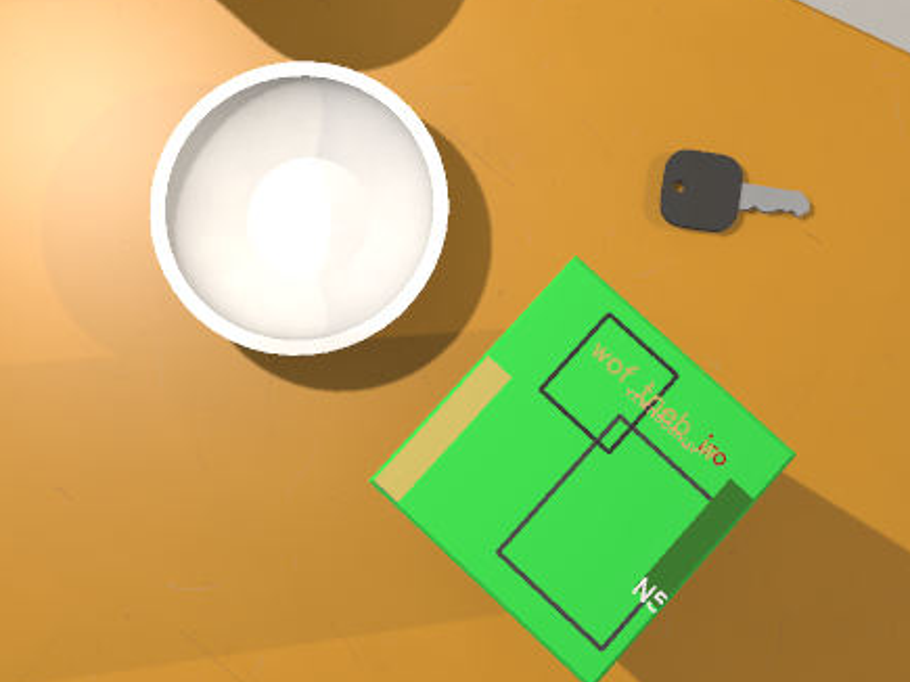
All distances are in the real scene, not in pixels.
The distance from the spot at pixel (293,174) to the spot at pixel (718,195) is 0.137 m.
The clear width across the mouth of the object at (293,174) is 0.082 m.
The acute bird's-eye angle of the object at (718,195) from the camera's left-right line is 9 degrees.
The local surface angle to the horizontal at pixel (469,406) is 0 degrees.
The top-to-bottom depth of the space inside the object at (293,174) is 0.022 m.
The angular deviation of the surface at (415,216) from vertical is 43 degrees.
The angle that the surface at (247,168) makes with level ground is 33 degrees.
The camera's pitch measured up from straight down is 5 degrees.
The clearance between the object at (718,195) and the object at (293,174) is 0.071 m.
